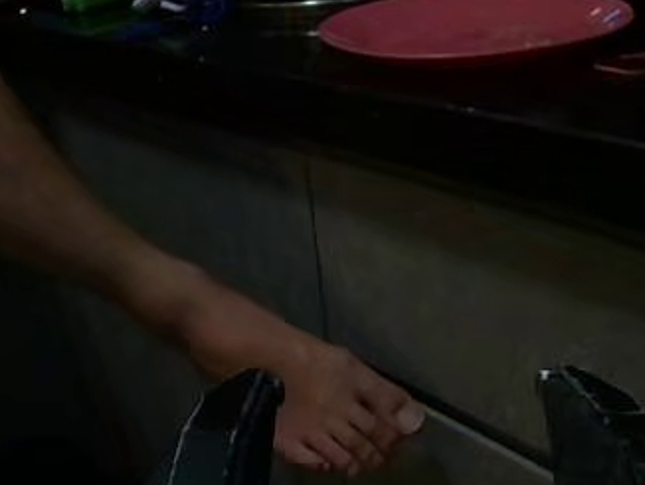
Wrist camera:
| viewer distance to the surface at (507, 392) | 20.5 in |
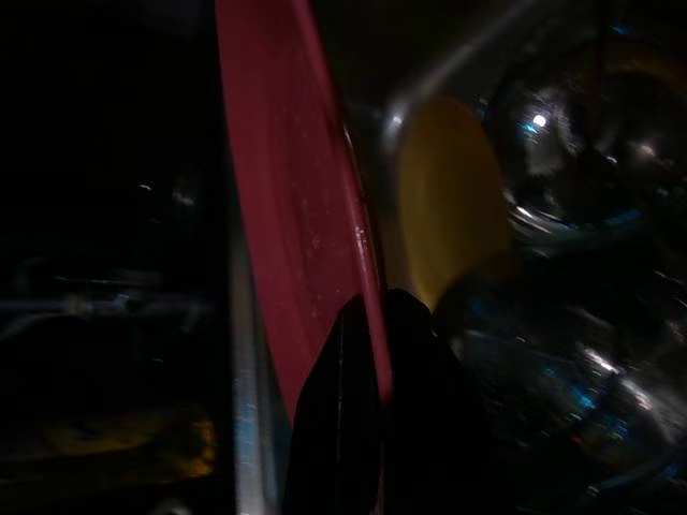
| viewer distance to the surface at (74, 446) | 14.4 in |
